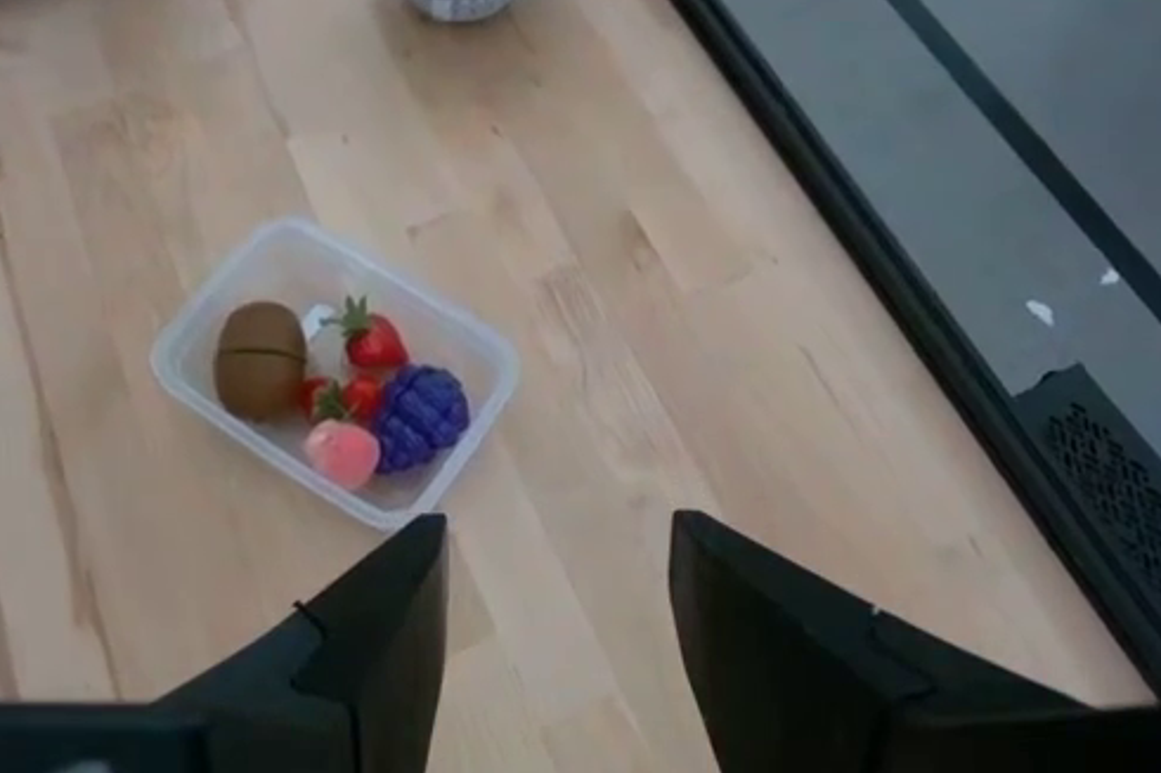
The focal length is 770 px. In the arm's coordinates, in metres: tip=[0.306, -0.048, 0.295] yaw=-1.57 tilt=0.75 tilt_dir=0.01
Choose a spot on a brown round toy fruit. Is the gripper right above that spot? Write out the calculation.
Brown round toy fruit: pixel (261, 346)
Going straight down, the gripper lands at: (511, 678)
Offset right in the image ≈ -0.131 m
Offset up in the image ≈ 0.161 m
Image right, in the arm's axes = (cos(yaw), sin(yaw)) = (cos(-1.57), sin(-1.57)) = (0.001, -1.000)
Image up, in the arm's axes = (-sin(yaw), cos(yaw)) = (1.000, 0.001)
Move = offset right × image right + offset up × image up = -0.131 × (0.001, -1.000) + 0.161 × (1.000, 0.001) = (0.161, 0.131) m
New position = tip + move = (0.306, -0.048) + (0.161, 0.131) = (0.467, 0.083) m
Length of the move = √(0.161² + 0.131²) = 0.208 m
Lined up (within 0.02 m)? 0.208 ≥ 0.02, so no
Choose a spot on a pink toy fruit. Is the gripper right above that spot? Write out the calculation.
Pink toy fruit: pixel (341, 445)
Going straight down, the gripper lands at: (511, 678)
Offset right in the image ≈ -0.086 m
Offset up in the image ≈ 0.107 m
Image right, in the arm's axes = (cos(yaw), sin(yaw)) = (cos(-1.57), sin(-1.57)) = (0.001, -1.000)
Image up, in the arm's axes = (-sin(yaw), cos(yaw)) = (1.000, 0.001)
Move = offset right × image right + offset up × image up = -0.086 × (0.001, -1.000) + 0.107 × (1.000, 0.001) = (0.107, 0.086) m
New position = tip + move = (0.306, -0.048) + (0.107, 0.086) = (0.413, 0.038) m
Length of the move = √(0.107² + 0.086²) = 0.137 m
Lined up (within 0.02 m)? 0.137 ≥ 0.02, so no
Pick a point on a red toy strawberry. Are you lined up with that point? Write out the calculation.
Red toy strawberry: pixel (372, 339)
Going straight down, the gripper lands at: (511, 678)
Offset right in the image ≈ -0.077 m
Offset up in the image ≈ 0.177 m
Image right, in the arm's axes = (cos(yaw), sin(yaw)) = (cos(-1.57), sin(-1.57)) = (0.001, -1.000)
Image up, in the arm's axes = (-sin(yaw), cos(yaw)) = (1.000, 0.001)
Move = offset right × image right + offset up × image up = -0.077 × (0.001, -1.000) + 0.177 × (1.000, 0.001) = (0.177, 0.077) m
New position = tip + move = (0.306, -0.048) + (0.177, 0.077) = (0.483, 0.029) m
Length of the move = √(0.177² + 0.077²) = 0.193 m
Lined up (within 0.02 m)? 0.193 ≥ 0.02, so no
